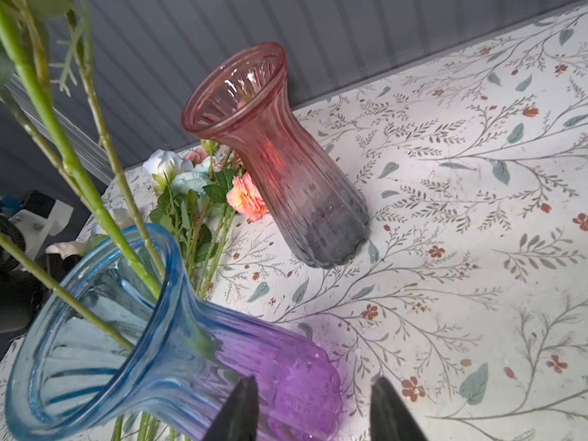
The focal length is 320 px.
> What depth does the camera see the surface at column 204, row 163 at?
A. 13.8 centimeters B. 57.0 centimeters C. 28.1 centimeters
B.
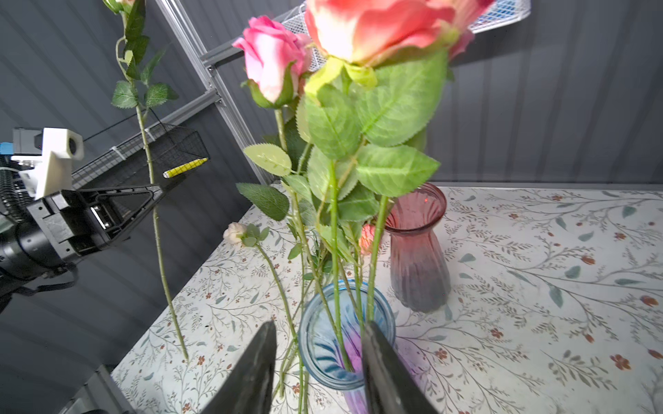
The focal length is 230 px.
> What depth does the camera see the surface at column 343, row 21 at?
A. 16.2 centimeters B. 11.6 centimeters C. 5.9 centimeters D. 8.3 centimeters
B.
